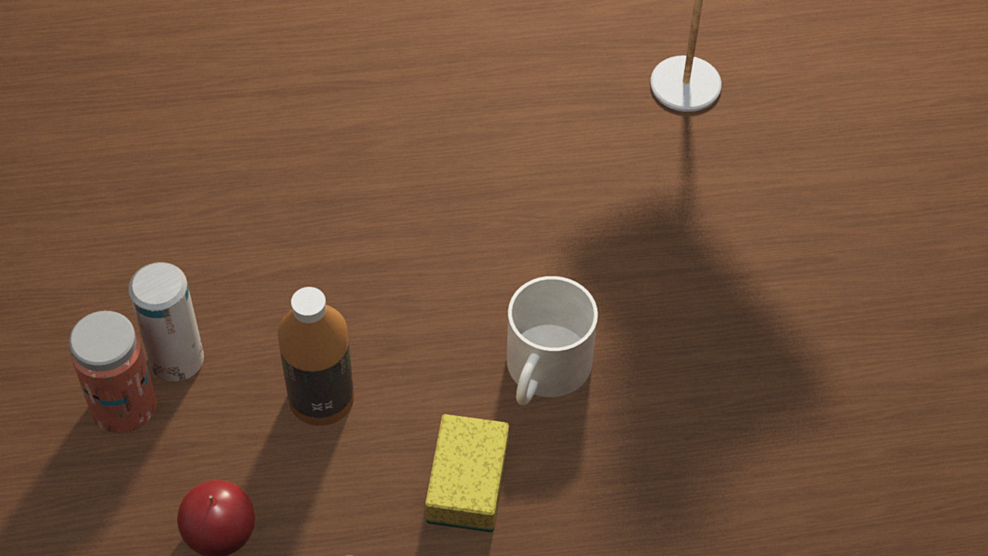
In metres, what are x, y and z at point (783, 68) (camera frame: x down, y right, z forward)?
(-0.232, 0.321, 1.940)

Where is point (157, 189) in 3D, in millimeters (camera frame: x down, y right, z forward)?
(-93, -353, 1834)

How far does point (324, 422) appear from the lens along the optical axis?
167.2 cm

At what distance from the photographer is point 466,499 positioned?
1590mm

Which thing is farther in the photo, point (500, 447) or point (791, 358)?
point (791, 358)

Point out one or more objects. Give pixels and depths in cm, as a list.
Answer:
- can [166, 321]: 161.0 cm
- mug [550, 325]: 173.8 cm

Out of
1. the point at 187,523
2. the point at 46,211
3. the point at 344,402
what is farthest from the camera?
the point at 46,211

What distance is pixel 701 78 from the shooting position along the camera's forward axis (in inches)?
75.56

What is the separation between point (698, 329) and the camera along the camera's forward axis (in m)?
1.743

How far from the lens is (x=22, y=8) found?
197.7 cm

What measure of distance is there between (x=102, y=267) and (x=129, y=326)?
209mm

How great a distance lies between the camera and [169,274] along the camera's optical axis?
1.610 metres

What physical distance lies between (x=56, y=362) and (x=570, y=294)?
1.662 feet

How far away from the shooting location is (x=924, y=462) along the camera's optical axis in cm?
166.0

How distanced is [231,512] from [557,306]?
1.245 ft

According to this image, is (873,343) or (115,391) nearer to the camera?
(115,391)

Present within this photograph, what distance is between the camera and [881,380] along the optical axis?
171.1cm

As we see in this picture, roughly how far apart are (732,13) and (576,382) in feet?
1.748
